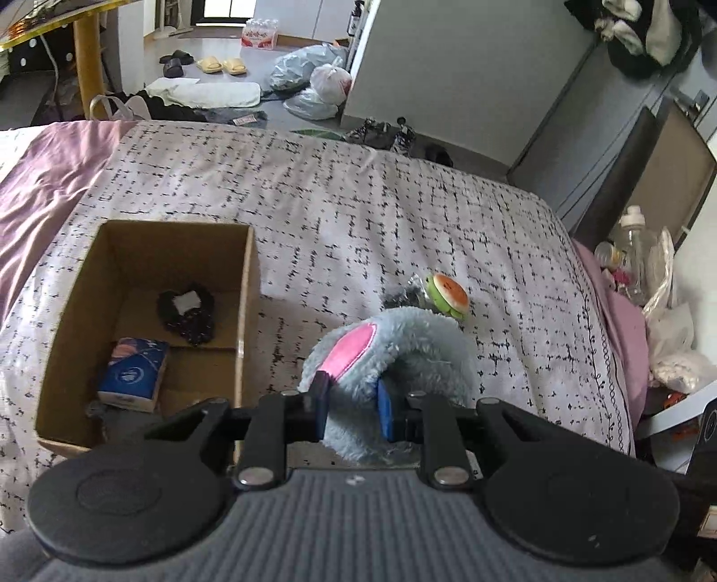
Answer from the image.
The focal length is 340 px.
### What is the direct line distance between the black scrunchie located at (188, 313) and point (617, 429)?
Looks like 57 centimetres.

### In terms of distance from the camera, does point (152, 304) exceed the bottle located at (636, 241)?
Nope

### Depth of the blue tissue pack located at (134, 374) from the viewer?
Close to 22 centimetres.

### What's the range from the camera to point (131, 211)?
About 37 centimetres.

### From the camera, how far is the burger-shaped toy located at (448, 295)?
37 centimetres, roughly.

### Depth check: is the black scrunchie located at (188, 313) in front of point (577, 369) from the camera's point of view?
Yep

